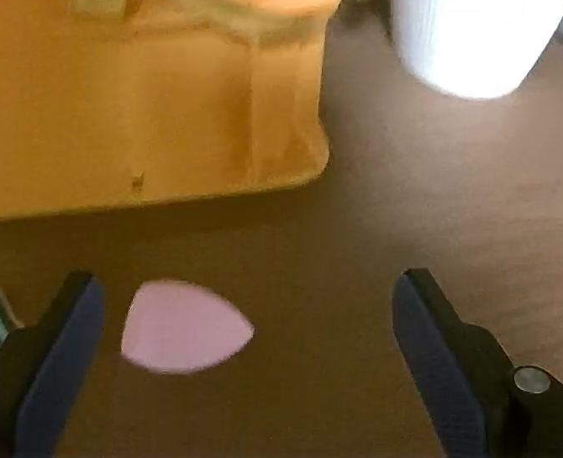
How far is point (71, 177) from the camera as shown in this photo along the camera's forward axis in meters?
0.246

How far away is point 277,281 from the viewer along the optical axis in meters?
0.241

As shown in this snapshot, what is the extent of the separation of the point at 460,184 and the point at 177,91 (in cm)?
16.2

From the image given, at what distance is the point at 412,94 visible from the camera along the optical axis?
0.319 meters

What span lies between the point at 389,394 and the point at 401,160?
0.134 meters

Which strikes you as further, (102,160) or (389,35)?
(389,35)

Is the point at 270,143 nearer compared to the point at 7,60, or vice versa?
the point at 7,60

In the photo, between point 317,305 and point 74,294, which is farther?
point 317,305

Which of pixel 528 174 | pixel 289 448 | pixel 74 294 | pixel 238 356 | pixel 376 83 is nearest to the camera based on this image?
pixel 74 294

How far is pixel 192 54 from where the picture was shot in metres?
0.195

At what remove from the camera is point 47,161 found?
0.233 meters

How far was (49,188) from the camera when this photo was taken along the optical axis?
0.245m

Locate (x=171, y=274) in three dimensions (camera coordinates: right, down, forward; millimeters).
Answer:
(-51, 22, 241)

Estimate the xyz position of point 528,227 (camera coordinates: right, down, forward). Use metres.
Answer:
(0.135, 0.003, 0.262)

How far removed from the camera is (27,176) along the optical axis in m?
0.240

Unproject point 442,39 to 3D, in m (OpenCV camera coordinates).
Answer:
(0.099, -0.111, 0.288)

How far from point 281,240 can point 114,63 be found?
11.5 cm

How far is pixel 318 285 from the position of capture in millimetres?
241

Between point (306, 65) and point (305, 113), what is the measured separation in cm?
3.4

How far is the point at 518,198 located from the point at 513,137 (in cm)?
5.0

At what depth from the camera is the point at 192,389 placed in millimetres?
210

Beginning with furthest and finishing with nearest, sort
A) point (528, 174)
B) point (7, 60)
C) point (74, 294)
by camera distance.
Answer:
point (528, 174)
point (7, 60)
point (74, 294)

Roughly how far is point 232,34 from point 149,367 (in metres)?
0.138
